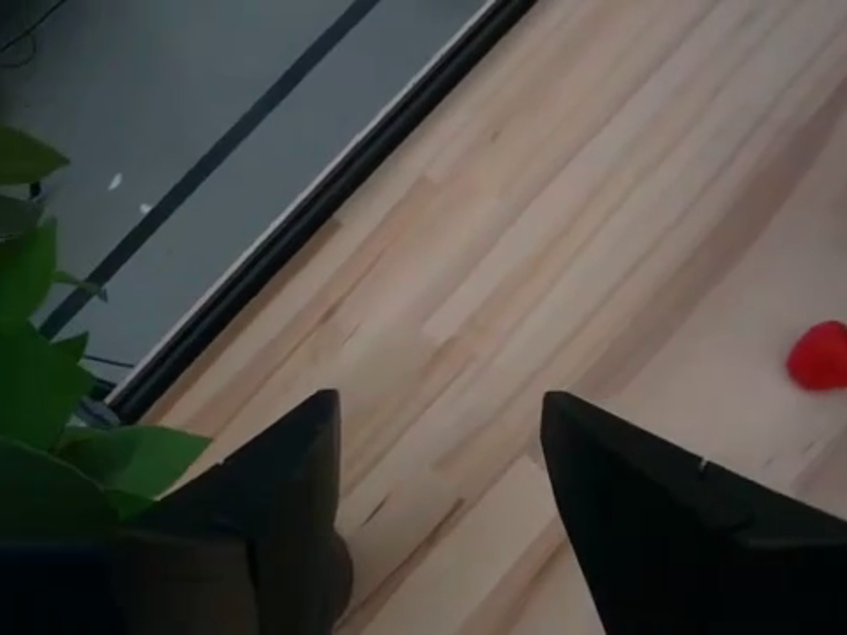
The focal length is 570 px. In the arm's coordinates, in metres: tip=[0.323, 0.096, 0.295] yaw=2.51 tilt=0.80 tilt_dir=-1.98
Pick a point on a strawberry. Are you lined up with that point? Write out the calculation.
Strawberry: pixel (832, 353)
Spot straight below the gripper: (507, 534)
Gap right in the picture: about 0.203 m
Gap up in the picture: about 0.095 m
Picture right, in the arm's axes = (cos(yaw), sin(yaw)) = (cos(2.51), sin(2.51)) = (-0.807, 0.590)
Picture up, in the arm's axes = (-sin(yaw), cos(yaw)) = (-0.590, -0.807)
Move = gap right * picture right + gap up * picture up = 0.203 * (-0.807, 0.590) + 0.095 * (-0.590, -0.807) = (-0.220, 0.043) m
Goal = tip + move = (0.323, 0.096) + (-0.220, 0.043) = (0.103, 0.139) m
Distance to move = sqrt((-0.220)^2 + 0.043^2) = 0.224 m
Lined up (within 0.02 m)? 0.224 >= 0.02, so no
